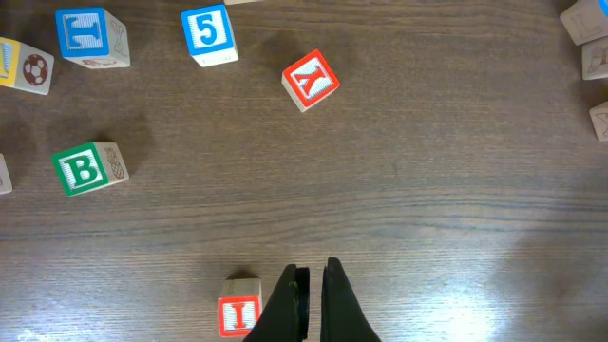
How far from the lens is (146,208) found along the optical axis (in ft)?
0.791

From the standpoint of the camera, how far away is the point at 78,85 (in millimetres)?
230

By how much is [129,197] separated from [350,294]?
22.1cm

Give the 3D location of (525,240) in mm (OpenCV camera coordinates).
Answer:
(197, 62, 272)

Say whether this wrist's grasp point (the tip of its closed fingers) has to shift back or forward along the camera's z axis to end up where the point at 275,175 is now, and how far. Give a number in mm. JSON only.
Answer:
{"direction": "forward", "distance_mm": 153}

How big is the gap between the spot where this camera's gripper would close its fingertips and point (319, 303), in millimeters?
184

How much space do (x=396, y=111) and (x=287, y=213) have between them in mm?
122

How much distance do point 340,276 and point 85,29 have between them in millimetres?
226

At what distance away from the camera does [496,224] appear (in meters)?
0.268

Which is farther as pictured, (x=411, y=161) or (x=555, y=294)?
(x=555, y=294)

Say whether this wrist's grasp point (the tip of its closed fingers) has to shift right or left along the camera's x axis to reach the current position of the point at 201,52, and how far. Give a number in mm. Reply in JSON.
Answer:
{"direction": "left", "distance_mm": 68}

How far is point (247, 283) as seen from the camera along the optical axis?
244mm

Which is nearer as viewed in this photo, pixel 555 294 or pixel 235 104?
pixel 235 104

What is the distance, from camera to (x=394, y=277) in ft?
0.867

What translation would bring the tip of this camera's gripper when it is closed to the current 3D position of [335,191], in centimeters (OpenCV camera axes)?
(2.7, -1.7, 15.8)

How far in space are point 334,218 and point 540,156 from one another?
0.188 metres

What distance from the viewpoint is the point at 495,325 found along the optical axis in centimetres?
27.7

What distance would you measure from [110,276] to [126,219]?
0.048 m

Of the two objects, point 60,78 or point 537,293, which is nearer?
point 60,78

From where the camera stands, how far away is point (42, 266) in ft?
0.781

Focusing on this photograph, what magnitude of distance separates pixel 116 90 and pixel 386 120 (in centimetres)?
21.2

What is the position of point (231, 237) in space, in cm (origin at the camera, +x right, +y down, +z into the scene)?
(-5.9, 5.3, 24.9)

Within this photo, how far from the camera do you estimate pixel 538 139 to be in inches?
10.45

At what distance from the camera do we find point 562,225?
10.79 inches

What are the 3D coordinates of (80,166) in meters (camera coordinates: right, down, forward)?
(-0.151, -0.003, 0.206)
